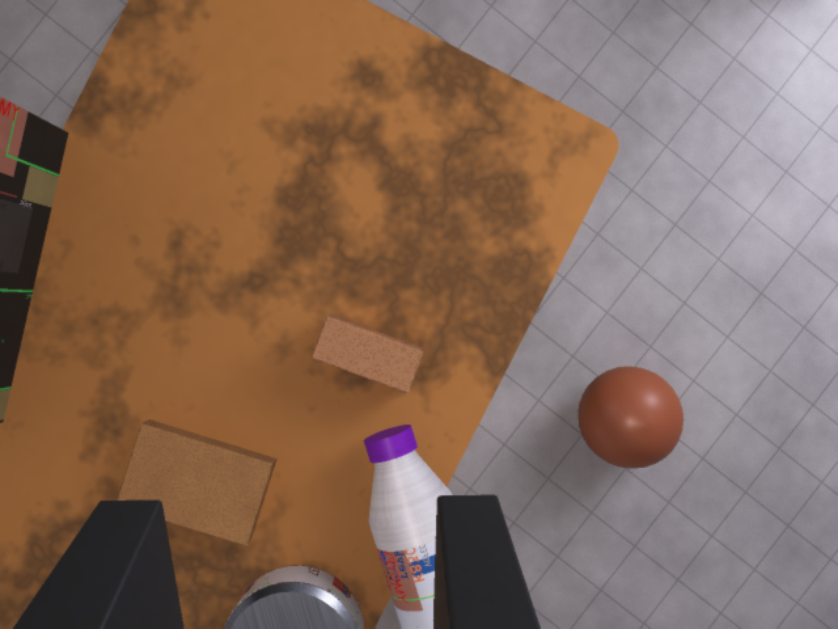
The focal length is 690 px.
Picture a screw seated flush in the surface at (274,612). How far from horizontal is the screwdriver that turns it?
Approx. 90°
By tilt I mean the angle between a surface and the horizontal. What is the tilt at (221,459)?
Approx. 0°
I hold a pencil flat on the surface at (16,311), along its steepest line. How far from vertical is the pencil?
Approx. 0°
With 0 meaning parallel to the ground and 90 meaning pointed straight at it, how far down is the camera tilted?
Approx. 88°
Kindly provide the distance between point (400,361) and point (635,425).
Approx. 138 millimetres
